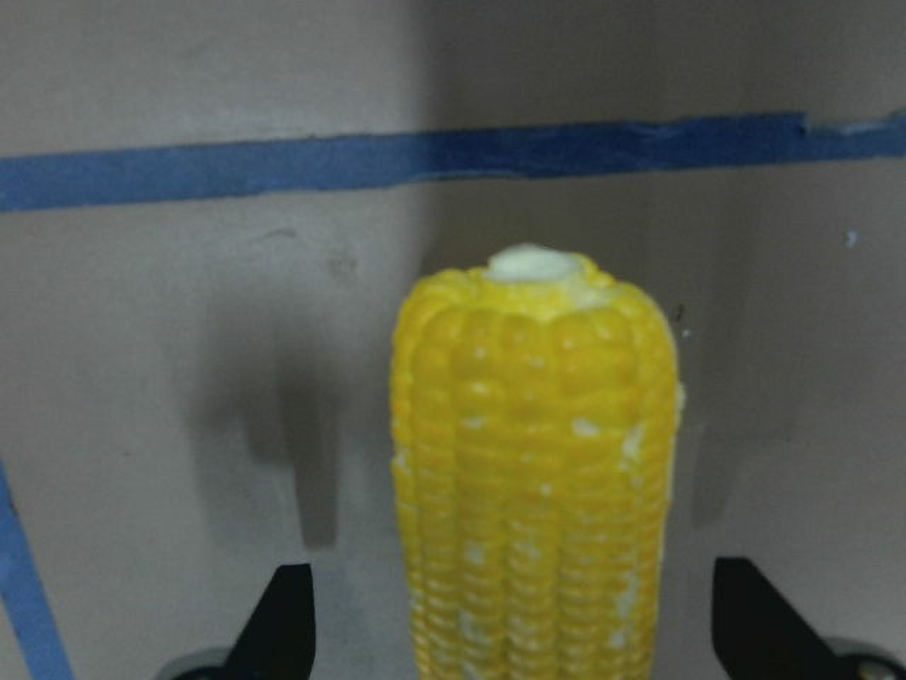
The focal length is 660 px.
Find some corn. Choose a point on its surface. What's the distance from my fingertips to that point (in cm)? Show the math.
Where the fingertips would meet: pixel (507, 578), depth ≈ 16.0 cm
Corn: pixel (535, 388), depth ≈ 9.7 cm
Forward = object depth − fingertip depth = 9.7 − 16.0 = -6.3 cm
Right of the fingertips ≈ -0.1 cm
Down from the fingertips ≈ -5.1 cm
Total distance = √(forward² + right² + down²) = √((-6.3)² + (-0.1)² + (-5.1)²) = 8.1 cm
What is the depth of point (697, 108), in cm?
12.8
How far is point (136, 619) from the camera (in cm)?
15.9
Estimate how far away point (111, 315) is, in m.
0.132
